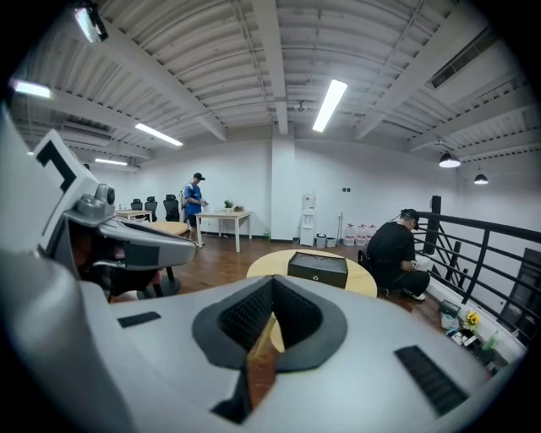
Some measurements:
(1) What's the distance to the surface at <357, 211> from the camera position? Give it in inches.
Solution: The camera is 111.3 inches from the surface at <357, 211>.
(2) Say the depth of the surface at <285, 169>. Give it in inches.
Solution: Maybe 112.4 inches.
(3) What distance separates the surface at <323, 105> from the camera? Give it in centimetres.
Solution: I'd estimate 137.8 centimetres.
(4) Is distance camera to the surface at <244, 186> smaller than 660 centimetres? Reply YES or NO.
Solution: YES
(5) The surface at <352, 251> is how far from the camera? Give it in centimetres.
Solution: 242.7 centimetres from the camera.
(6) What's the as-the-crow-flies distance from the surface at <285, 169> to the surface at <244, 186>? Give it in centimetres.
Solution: Around 111.3 centimetres, point to point.
